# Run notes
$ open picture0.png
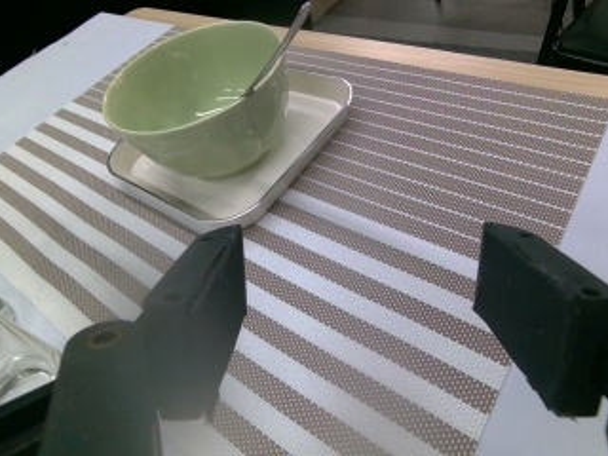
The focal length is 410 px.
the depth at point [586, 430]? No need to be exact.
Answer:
Roughly 15 centimeters.
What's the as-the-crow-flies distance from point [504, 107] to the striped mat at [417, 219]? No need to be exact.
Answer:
Roughly 11 centimeters.
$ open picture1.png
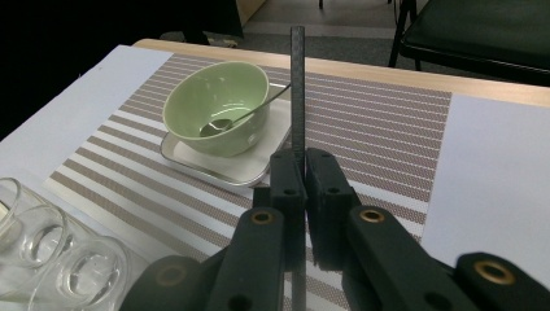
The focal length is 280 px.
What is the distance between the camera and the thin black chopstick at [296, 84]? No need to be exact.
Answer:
Roughly 13 centimeters.
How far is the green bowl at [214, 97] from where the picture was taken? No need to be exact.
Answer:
Roughly 36 centimeters.
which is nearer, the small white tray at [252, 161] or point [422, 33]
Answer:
The small white tray at [252, 161].
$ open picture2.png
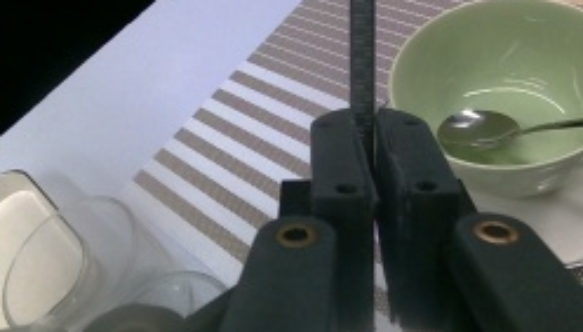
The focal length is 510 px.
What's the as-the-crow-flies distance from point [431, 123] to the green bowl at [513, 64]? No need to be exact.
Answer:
Roughly 6 centimeters.
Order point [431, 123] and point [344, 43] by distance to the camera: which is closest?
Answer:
Point [431, 123].
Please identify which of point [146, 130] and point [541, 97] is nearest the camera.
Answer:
Point [541, 97].
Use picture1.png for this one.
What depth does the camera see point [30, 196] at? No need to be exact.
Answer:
Roughly 26 centimeters.
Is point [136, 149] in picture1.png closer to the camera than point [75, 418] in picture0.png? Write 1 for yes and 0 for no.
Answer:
0
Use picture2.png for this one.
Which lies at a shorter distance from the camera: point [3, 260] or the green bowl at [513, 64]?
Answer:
The green bowl at [513, 64].
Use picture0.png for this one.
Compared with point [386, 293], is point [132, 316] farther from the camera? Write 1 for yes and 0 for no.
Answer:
1
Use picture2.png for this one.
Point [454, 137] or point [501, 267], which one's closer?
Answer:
Point [501, 267].
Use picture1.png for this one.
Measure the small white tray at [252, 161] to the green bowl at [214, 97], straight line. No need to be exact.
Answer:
Roughly 10 centimeters.
